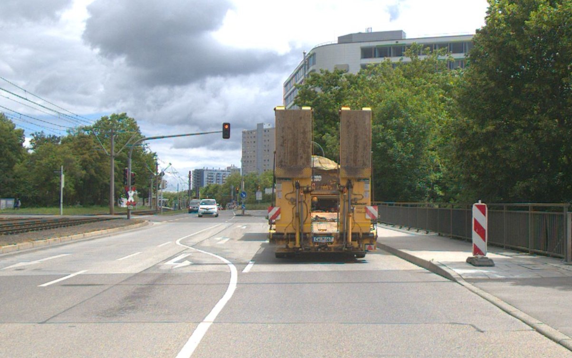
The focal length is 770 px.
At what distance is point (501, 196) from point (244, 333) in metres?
15.7

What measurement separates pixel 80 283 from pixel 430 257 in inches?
306

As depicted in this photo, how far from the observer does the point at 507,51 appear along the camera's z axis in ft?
74.7

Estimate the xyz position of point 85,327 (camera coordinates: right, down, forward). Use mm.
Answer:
(-2334, 1655, 9153)

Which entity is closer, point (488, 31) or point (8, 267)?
point (8, 267)

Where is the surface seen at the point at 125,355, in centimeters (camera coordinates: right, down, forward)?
(-154, 162, 751)

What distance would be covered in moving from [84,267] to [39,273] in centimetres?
141

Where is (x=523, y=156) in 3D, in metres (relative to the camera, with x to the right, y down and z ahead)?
(6.78, -0.61, 21.48)

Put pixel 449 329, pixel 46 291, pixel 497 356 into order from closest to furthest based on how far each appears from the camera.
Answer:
pixel 497 356
pixel 449 329
pixel 46 291

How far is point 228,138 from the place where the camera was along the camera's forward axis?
5305 centimetres

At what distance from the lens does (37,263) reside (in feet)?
61.8

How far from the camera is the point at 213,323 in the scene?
9.34m

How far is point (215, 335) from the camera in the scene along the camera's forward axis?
8583 mm

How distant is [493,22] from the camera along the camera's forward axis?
72.3 ft

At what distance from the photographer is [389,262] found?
18308 millimetres

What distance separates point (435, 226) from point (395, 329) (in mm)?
21208

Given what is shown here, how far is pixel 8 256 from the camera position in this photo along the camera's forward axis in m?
21.6

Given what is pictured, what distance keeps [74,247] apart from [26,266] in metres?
8.28

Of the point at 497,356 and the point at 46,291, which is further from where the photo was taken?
the point at 46,291

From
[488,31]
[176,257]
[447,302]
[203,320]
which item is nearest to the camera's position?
[203,320]

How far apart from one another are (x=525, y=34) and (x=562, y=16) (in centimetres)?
108

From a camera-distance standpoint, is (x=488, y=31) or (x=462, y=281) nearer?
(x=462, y=281)

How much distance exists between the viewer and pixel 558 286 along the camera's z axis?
40.9 ft
